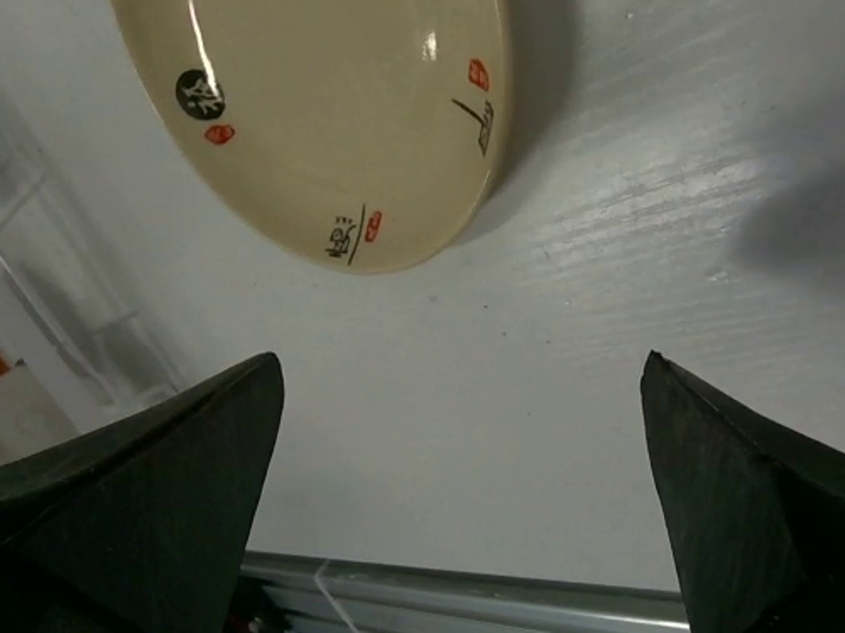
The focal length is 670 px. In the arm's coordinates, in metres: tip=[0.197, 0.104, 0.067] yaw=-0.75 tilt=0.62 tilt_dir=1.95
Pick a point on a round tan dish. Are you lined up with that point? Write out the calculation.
Round tan dish: at (313, 31)
Going straight down, the gripper lands at: (577, 254)
Error right in the picture: about -0.087 m
Error up in the picture: about 0.051 m
Picture right, in the arm's axes = (cos(yaw), sin(yaw)) = (cos(-0.75), sin(-0.75)) = (0.732, -0.682)
Picture up, in the arm's axes = (-sin(yaw), cos(yaw)) = (0.682, 0.732)
Move = error right * picture right + error up * picture up = -0.087 * (0.732, -0.682) + 0.051 * (0.682, 0.732) = (-0.029, 0.097) m
Target = tip + move = (0.197, 0.104) + (-0.029, 0.097) = (0.168, 0.201) m
Distance to move = sqrt((-0.029)^2 + 0.097^2) = 0.101 m
Lined up (within 0.02 m)? 0.101 >= 0.02, so no
